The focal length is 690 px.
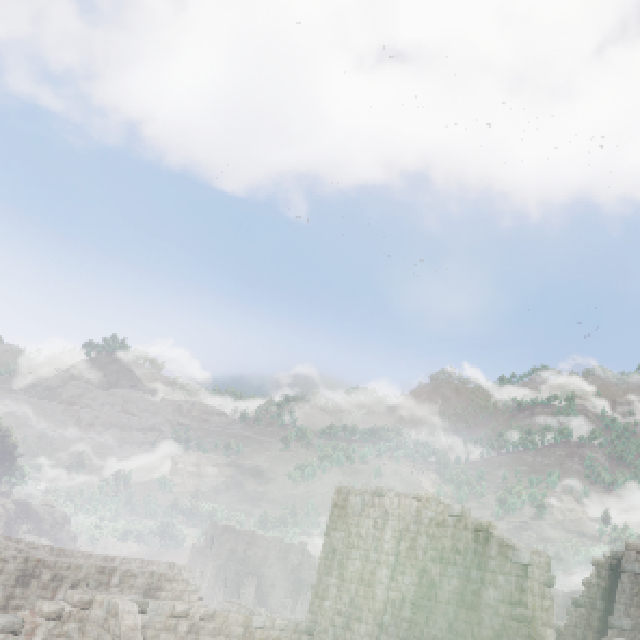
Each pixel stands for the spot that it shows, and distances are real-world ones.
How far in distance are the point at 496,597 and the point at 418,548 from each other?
4.11m

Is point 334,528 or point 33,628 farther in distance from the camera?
point 334,528

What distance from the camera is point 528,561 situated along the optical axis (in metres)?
23.0

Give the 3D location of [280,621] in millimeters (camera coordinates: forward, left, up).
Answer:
(28407, 1399, -12787)

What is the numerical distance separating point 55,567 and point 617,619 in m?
22.7

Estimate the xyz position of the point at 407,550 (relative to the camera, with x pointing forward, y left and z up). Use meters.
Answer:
(27.16, -3.72, -9.64)

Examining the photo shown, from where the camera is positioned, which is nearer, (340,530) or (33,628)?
(33,628)

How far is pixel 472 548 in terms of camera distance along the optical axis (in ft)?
82.6

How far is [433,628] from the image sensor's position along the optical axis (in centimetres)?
2510

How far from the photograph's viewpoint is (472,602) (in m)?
24.2

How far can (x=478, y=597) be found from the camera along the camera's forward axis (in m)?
24.1

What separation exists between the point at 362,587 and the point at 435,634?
15.5 ft

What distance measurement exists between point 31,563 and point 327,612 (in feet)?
38.4

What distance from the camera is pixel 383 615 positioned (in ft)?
89.5

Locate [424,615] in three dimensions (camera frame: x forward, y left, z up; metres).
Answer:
(25.68, -4.21, -11.72)

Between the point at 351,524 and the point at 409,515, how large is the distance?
4.05 m

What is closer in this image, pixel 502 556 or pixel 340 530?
pixel 502 556

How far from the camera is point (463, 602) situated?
24.5 metres

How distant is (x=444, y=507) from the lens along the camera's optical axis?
88.8 ft

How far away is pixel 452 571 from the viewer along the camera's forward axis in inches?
1002

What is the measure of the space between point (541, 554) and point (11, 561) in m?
19.2
